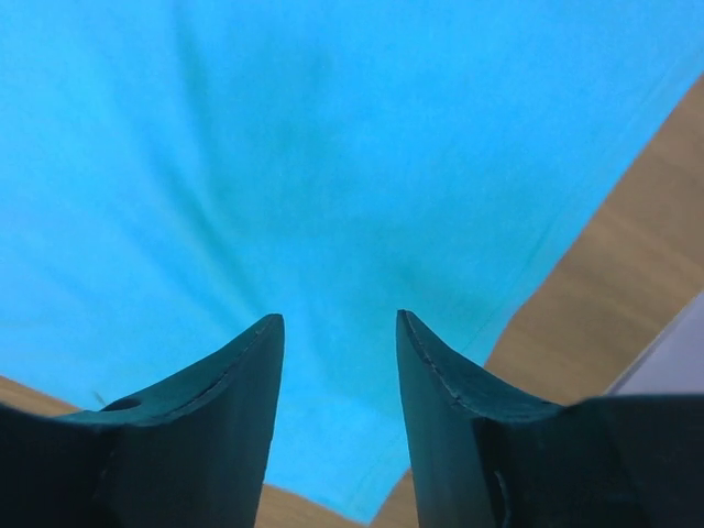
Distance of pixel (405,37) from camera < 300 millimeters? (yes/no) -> yes
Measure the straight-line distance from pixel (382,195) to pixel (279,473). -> 187 millimeters
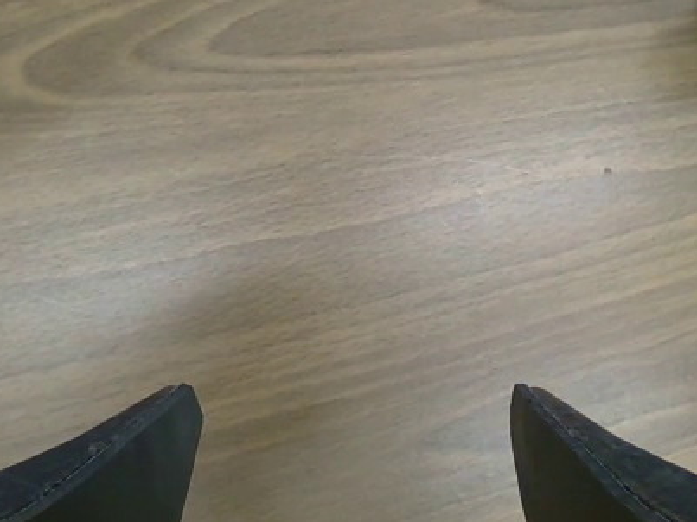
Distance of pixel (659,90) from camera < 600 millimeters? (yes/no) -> yes
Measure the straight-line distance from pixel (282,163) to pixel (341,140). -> 21 millimeters
